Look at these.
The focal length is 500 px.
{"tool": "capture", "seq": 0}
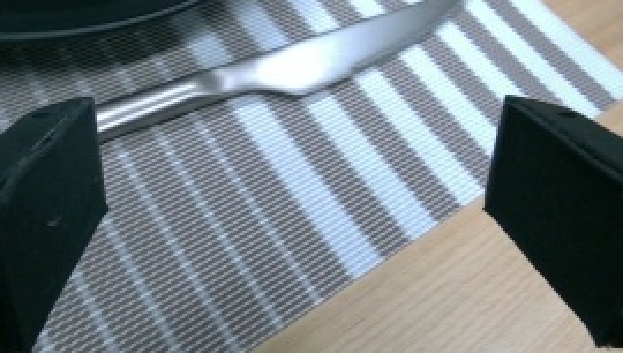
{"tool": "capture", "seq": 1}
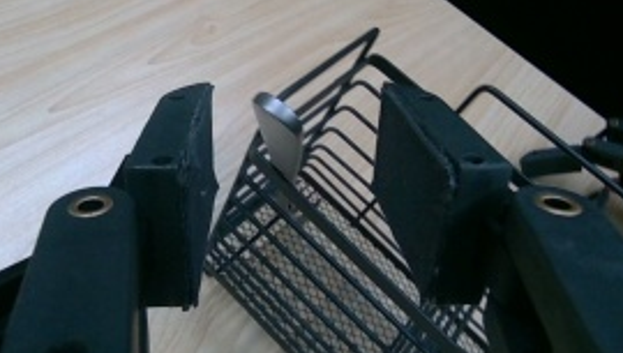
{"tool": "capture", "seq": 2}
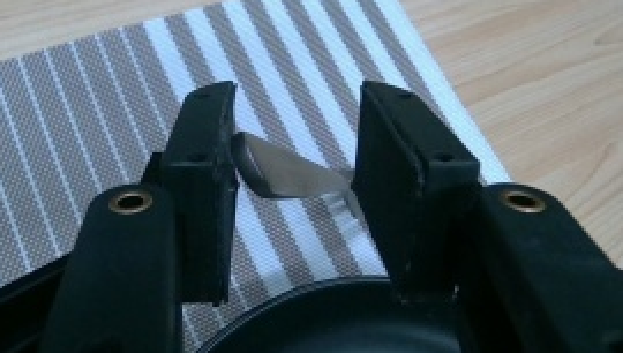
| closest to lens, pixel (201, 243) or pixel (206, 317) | Pixel (201, 243) |
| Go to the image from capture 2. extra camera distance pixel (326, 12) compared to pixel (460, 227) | 0.20 m |
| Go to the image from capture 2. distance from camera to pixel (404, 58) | 0.29 m |
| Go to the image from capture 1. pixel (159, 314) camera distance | 0.25 m |
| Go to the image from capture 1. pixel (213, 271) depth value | 0.27 m |
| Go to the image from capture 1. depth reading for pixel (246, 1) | 0.40 m |
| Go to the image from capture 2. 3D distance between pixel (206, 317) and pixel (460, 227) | 0.16 m |
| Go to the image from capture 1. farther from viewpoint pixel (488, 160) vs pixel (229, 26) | Pixel (229, 26) |
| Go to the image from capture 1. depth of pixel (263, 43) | 0.38 m |
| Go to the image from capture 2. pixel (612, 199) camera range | 0.30 m |
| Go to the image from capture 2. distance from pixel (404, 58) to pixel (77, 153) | 0.19 m |
